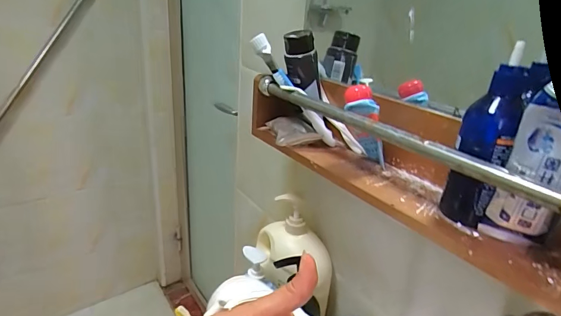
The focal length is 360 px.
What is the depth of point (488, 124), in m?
0.316
